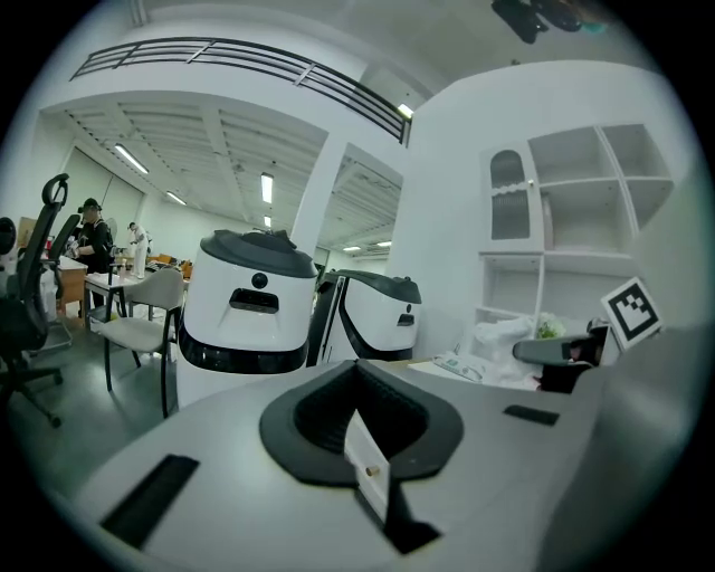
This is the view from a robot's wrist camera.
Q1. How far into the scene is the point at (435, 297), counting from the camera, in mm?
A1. 1125mm.

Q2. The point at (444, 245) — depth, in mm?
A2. 1136mm.

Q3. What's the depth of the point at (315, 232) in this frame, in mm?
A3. 1324mm.

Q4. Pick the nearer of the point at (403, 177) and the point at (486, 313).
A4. The point at (486, 313).

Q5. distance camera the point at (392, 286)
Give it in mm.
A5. 892mm.

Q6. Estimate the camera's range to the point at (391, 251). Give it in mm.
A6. 1687mm.

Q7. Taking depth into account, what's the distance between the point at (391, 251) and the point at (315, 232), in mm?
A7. 788mm.

